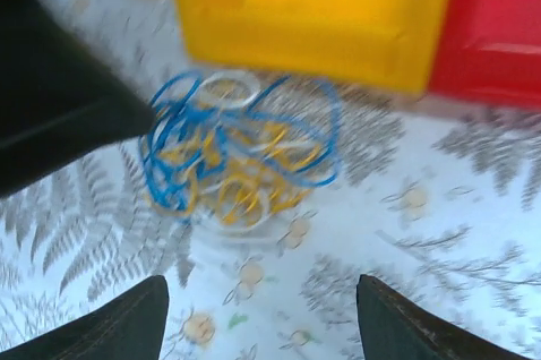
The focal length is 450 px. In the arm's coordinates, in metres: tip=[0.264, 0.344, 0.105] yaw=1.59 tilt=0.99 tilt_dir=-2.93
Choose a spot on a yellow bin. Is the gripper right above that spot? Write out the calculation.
Yellow bin: at (374, 7)
Where the gripper would land: (311, 280)
Gap right in the image ≈ 0.036 m
Gap up in the image ≈ 0.142 m
Image right, in the arm's axes = (cos(yaw), sin(yaw)) = (cos(1.59), sin(1.59)) = (-0.019, 1.000)
Image up, in the arm's axes = (-sin(yaw), cos(yaw)) = (-1.000, -0.019)
Move = gap right × image right + gap up × image up = 0.036 × (-0.019, 1.000) + 0.142 × (-1.000, -0.019) = (-0.143, 0.033) m
Goal = tip + move = (0.264, 0.344) + (-0.143, 0.033) = (0.121, 0.377) m
Distance to move = √((-0.143)² + 0.033²) = 0.147 m
Lined up (within 0.02 m)? 0.147 ≥ 0.02, so no
